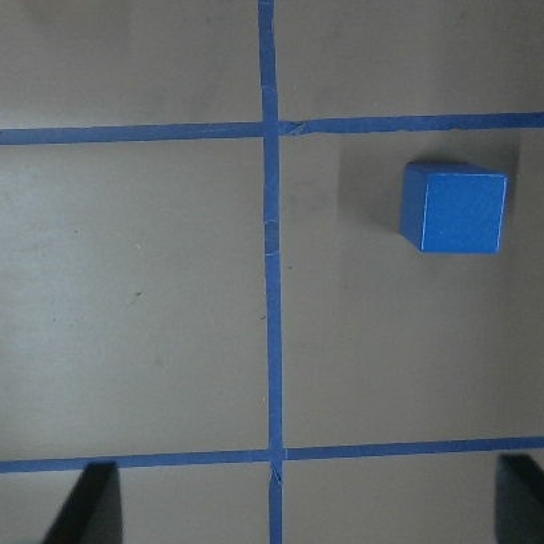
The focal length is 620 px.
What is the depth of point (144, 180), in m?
0.408
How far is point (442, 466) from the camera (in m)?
0.468
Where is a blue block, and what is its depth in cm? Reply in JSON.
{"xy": [451, 214], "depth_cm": 37.0}
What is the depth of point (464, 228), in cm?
37.2
